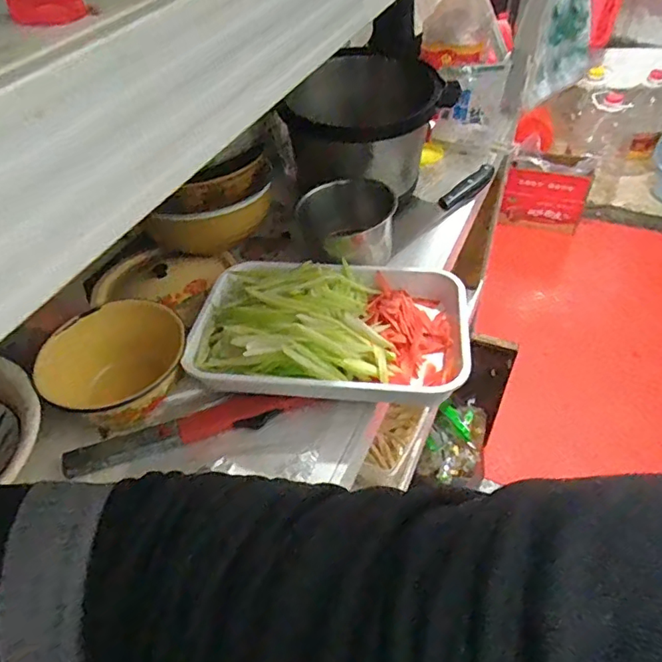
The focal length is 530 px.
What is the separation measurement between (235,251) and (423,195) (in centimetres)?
30.7

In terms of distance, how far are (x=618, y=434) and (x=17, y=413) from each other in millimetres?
1871

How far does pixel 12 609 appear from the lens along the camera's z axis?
0.679ft

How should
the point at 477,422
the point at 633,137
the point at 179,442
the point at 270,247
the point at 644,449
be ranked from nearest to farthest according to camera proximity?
the point at 179,442
the point at 270,247
the point at 477,422
the point at 644,449
the point at 633,137

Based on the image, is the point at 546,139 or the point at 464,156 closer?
the point at 464,156

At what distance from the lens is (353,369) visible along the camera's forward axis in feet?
1.792

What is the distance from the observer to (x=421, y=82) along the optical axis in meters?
0.693

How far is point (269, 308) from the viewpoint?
22.89 inches

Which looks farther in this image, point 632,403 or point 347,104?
point 632,403

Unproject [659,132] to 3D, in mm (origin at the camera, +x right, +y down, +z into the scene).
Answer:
(1175, -711, 1900)

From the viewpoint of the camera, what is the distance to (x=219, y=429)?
0.545 metres

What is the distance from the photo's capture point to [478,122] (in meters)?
0.836

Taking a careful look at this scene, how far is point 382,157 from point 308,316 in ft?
0.933

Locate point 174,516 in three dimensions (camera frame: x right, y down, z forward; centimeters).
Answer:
(-6.6, 7.8, 22.2)

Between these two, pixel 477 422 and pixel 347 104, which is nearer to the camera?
pixel 347 104

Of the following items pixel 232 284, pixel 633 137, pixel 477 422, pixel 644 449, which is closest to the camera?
pixel 232 284

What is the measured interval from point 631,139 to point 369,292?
1814 millimetres

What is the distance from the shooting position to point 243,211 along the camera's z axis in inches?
27.42

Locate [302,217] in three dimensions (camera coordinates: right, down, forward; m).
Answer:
(-0.039, -0.152, 0.711)

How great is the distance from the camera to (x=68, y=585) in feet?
0.702

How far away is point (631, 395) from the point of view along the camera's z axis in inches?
74.44

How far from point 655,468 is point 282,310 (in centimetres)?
161.7

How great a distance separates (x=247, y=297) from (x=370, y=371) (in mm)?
167
